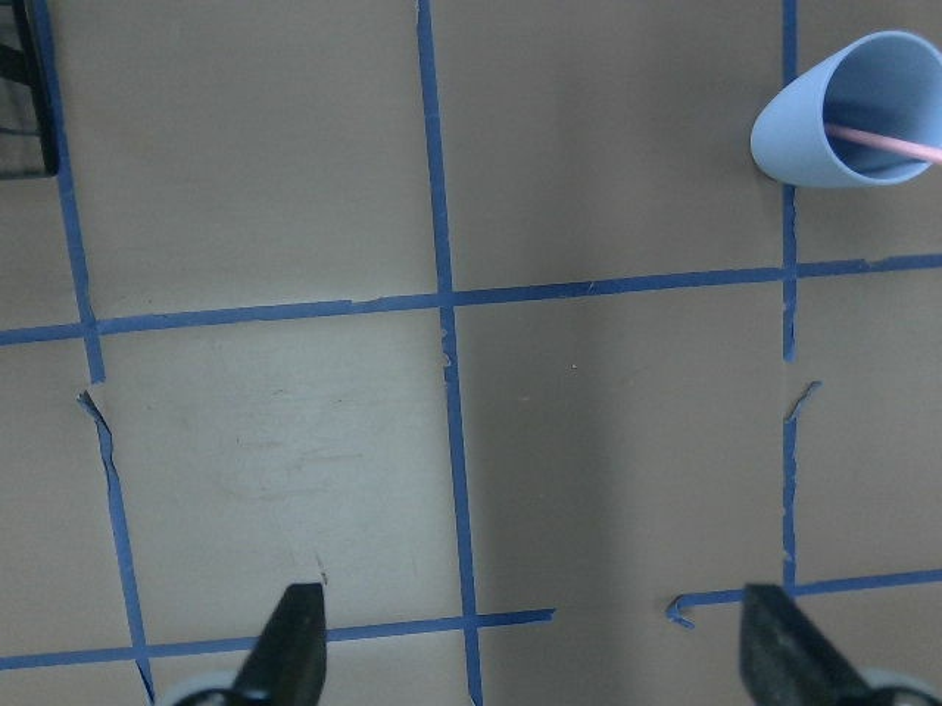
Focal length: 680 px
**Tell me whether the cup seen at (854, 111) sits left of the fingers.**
nope

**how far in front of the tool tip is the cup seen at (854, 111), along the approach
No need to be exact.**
29 centimetres

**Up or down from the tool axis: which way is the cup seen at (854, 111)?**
up

